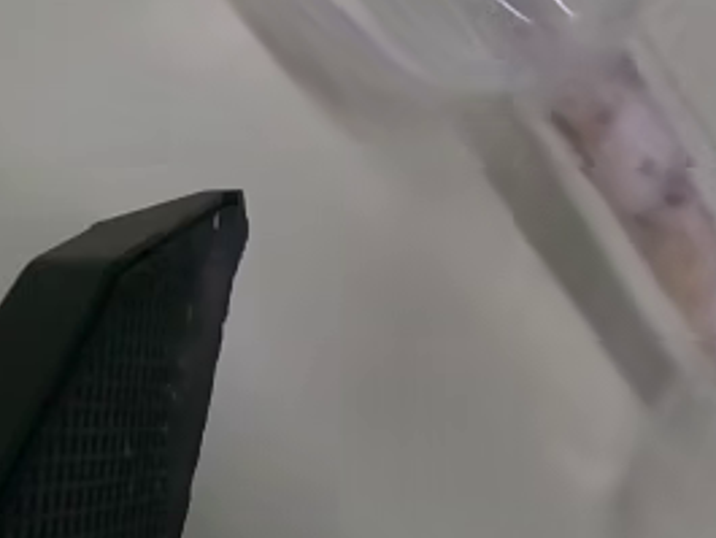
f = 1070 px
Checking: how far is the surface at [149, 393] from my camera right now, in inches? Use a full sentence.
The surface at [149, 393] lies at roughly 3.3 inches from the camera.
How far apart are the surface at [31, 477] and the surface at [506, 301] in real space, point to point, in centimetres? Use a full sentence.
The Euclidean distance from the surface at [31, 477] to the surface at [506, 301] measures 13.5 centimetres.
